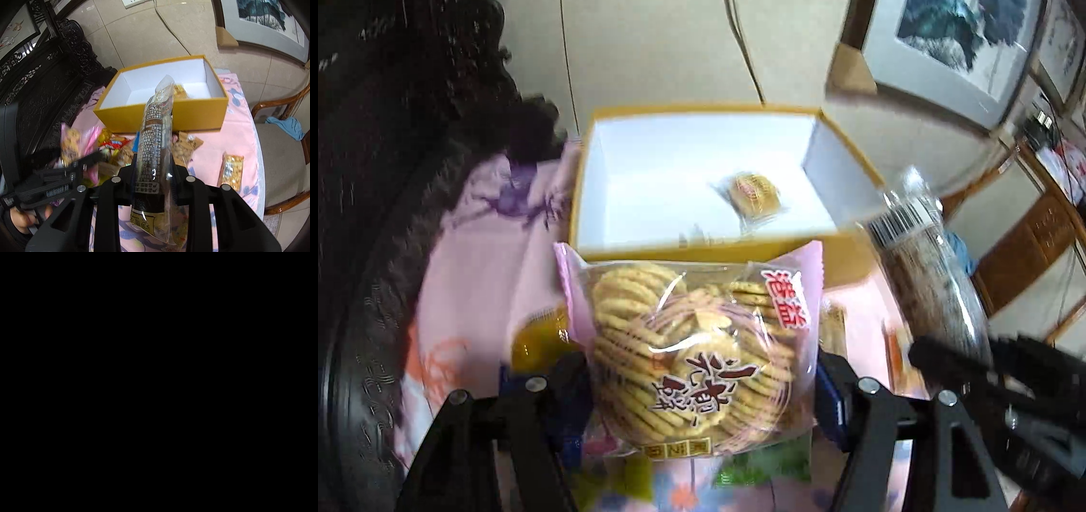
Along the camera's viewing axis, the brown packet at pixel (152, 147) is 0.10 metres out.
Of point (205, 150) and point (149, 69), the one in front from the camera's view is point (205, 150).
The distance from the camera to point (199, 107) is 0.23 metres.
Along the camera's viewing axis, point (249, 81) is 0.45 metres out.
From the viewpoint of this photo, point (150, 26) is 0.37 metres away.
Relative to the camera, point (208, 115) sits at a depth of 0.24 metres.
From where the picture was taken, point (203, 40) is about 0.38 metres away.
